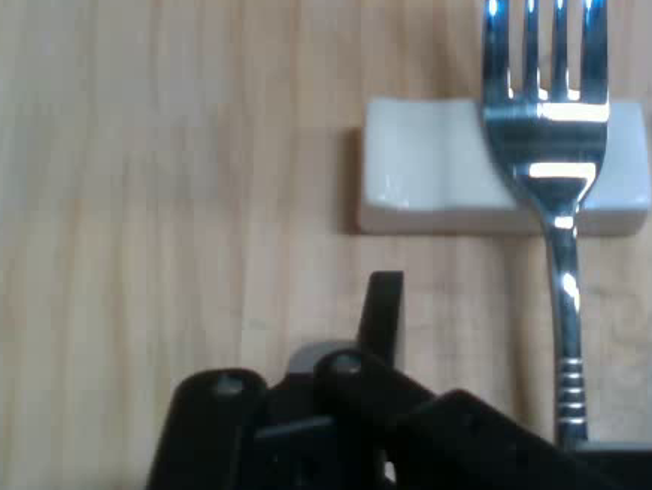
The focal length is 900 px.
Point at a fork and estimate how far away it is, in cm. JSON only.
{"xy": [546, 136], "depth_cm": 22.9}
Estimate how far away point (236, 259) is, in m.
0.233
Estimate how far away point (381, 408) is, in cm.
12.0
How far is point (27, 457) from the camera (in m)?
0.210
